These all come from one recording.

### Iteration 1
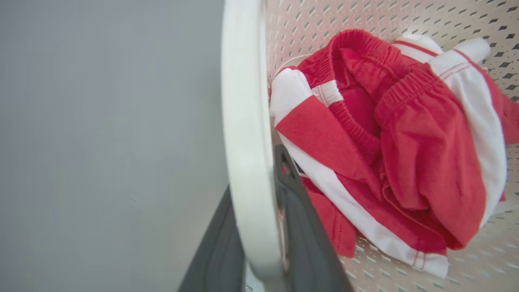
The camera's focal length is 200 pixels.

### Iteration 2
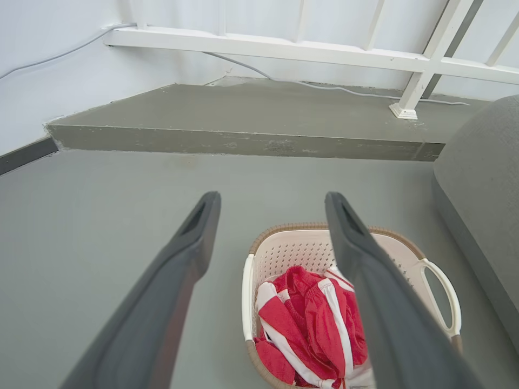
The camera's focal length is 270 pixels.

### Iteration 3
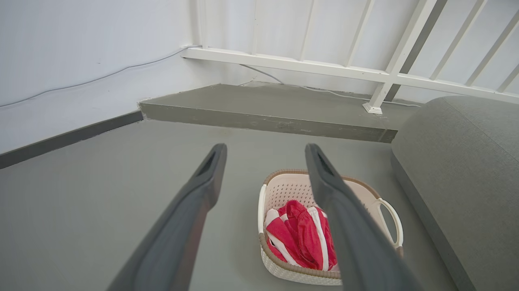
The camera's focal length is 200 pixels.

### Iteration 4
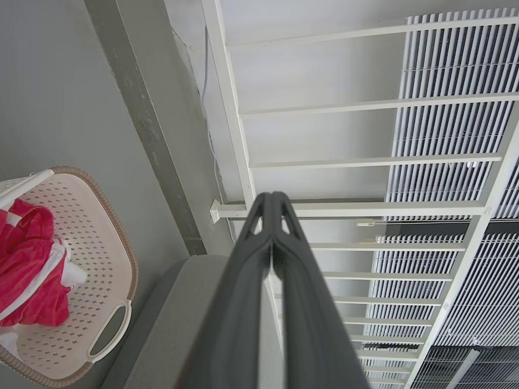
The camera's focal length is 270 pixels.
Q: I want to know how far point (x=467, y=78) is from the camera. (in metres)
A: That's 0.669 meters.
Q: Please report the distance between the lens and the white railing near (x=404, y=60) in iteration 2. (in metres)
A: About 0.696 meters.
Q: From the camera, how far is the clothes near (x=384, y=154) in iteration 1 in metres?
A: It's about 0.135 meters away.
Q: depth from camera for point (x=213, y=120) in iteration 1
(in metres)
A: 0.203 meters from the camera.
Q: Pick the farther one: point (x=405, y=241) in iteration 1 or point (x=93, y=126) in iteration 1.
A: Point (x=93, y=126) in iteration 1 is the more distant one.
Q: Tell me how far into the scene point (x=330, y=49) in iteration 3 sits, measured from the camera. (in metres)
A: I'd say 0.968 meters.
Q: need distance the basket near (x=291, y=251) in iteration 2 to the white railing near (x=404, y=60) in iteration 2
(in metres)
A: My estimate is 0.625 meters.
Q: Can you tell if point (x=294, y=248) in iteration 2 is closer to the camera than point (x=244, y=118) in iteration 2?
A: yes
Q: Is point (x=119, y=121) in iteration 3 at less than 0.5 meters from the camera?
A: no
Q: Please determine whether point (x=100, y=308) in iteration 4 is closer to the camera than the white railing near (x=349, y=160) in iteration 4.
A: yes
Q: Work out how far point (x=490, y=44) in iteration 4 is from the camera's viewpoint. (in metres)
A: Somewhere near 0.618 meters.
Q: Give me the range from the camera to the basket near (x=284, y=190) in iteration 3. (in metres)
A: I'd estimate 0.523 meters.
